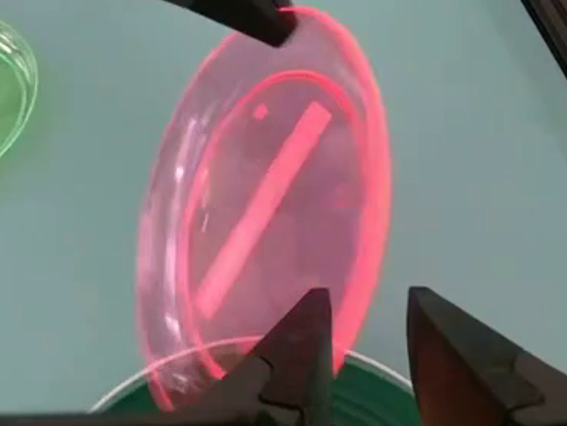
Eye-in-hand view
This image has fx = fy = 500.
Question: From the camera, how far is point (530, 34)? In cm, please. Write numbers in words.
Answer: thirty-seven centimetres

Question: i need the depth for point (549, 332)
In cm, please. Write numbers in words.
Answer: twenty-eight centimetres

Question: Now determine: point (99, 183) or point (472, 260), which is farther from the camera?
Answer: point (99, 183)

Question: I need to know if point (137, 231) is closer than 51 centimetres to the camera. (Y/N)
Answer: Y

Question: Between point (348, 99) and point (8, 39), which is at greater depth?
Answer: point (8, 39)

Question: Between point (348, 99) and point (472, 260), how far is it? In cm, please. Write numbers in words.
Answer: seventeen centimetres

